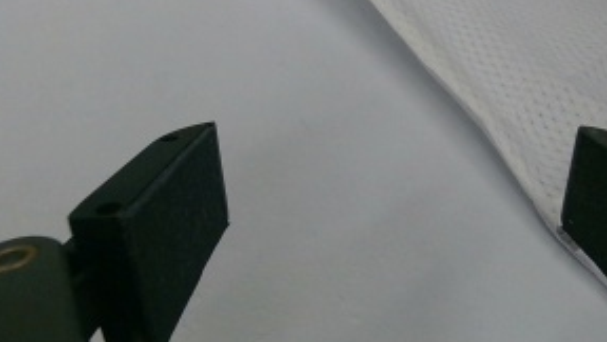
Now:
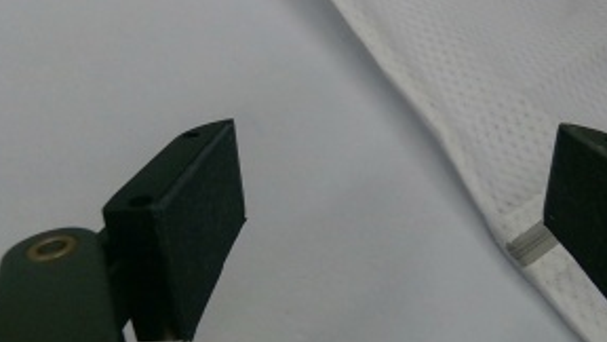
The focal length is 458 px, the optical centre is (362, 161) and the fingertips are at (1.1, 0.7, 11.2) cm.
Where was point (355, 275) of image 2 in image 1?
[405, 262]
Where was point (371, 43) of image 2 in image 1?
[412, 40]
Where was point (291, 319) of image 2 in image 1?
[344, 305]
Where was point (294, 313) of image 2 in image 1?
[346, 299]
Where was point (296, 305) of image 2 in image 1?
[348, 290]
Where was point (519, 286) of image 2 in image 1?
[573, 270]
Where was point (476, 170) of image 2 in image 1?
[522, 157]
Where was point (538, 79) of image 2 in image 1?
[582, 66]
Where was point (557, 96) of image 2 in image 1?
[603, 82]
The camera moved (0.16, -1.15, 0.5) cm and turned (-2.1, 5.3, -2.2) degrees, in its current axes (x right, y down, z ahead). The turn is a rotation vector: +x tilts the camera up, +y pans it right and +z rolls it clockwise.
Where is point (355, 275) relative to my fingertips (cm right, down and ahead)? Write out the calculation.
In image 1: (405, 262)
Lens distortion: small
Without the rotation = (405, 262) rotated by (2.1, -5.3, 2.2) degrees = (359, 245)
Parallax in y = 245 - 275 = -30 px
Pixels from centre = 245 - 161 = 84 px
Depth = (focal length · move down - pixels from centre · move ahead) / parallax = (458 · (-1.15) - 84 · 0.5) / (-30) = (-526.7 - 42) / (-30) = -568.7 / (-30) = 19.0 cm
Right of the camera = (x - centre x) · depth / focal length = (355 - 362) · 19.0 / 458 = -0.3 cm
Down from the camera = (y - centre y) · depth / focal length = (275 - 161) · 19.0 / 458 = 4.7 cm
From the fingertips = (right, down, depth) - fingertips = (-0.3, 4.7, 19.0) - (1.1, 0.7, 11.2) = (-1.4, 4.0, 7.8) cm
Between the fingers? no
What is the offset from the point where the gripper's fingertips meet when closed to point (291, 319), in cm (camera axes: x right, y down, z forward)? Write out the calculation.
In image 1: (344, 305)
Lens distortion: small
Without the rotation = (344, 305) rotated by (2.1, -5.3, 2.2) degrees = (297, 286)
Parallax in y = 286 - 319 = -33 px
Pixels from centre = 286 - 161 = 125 px
Depth = (focal length · move down - pixels from centre · move ahead) / parallax = (458 · (-1.15) - 125 · 0.5) / (-33) = (-526.7 - 62.5) / (-33) = -589.2 / (-33) = 17.9 cm
Right of the camera = (x - centre x) · depth / focal length = (291 - 362) · 17.9 / 458 = -2.8 cm
Down from the camera = (y - centre y) · depth / focal length = (319 - 161) · 17.9 / 458 = 6.2 cm
From the fingertips = (right, down, depth) - fingertips = (-2.8, 6.2, 17.9) - (1.1, 0.7, 11.2) = (-3.9, 5.5, 6.7) cm
Between the fingers? no
